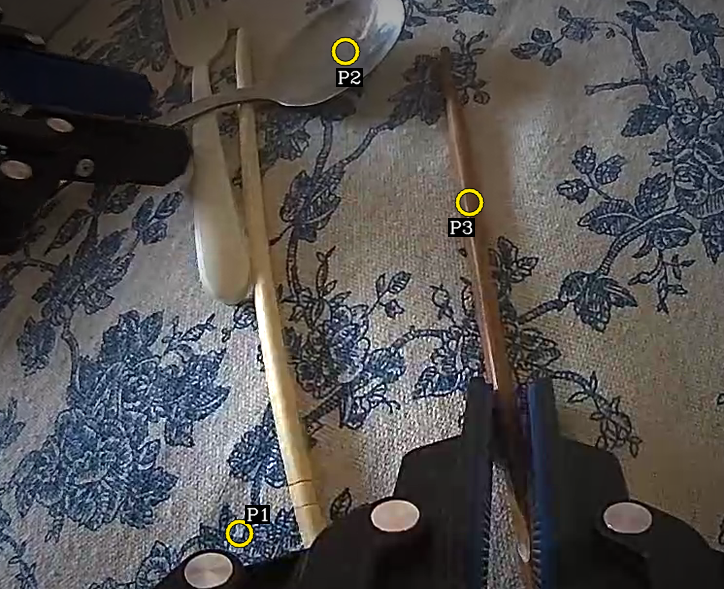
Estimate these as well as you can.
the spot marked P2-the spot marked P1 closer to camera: The spot marked P1
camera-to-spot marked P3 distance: 15.3 centimetres
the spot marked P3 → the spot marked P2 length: 7.0 centimetres
